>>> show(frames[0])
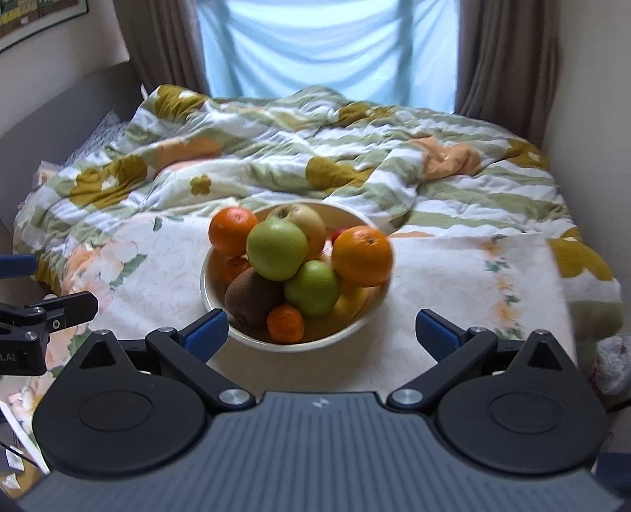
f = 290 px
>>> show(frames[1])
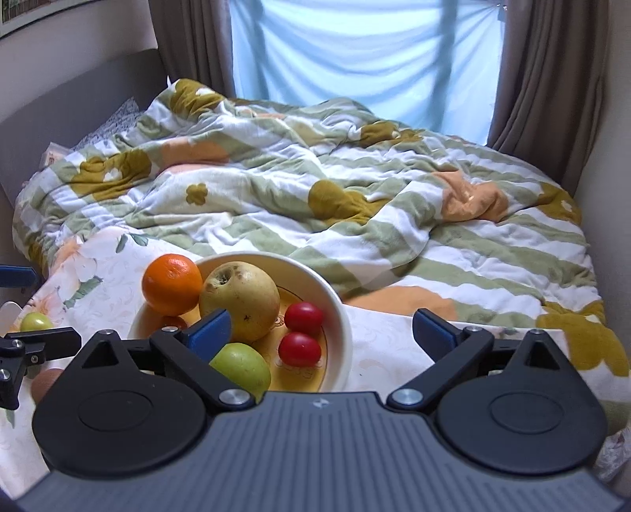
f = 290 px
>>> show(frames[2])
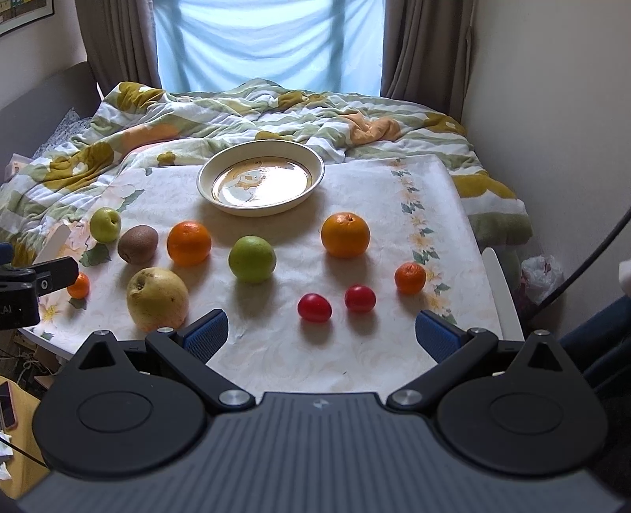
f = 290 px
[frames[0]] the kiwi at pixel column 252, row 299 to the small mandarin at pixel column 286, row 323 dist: 0.039m.
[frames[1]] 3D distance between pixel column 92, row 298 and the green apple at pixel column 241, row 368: 0.252m.
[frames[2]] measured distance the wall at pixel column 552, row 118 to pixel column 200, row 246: 0.981m.
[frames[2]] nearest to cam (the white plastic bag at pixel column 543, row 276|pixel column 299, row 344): Pixel column 299, row 344.
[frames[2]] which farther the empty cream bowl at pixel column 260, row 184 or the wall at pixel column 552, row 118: The wall.
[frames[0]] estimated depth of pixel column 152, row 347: 0.075m.
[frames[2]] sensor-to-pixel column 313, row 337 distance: 0.285m.
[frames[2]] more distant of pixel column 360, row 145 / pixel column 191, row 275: Pixel column 360, row 145.
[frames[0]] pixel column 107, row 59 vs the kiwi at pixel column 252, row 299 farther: Pixel column 107, row 59.
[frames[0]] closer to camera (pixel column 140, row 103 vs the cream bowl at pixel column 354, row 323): The cream bowl at pixel column 354, row 323.
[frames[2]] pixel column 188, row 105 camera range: 0.948m.
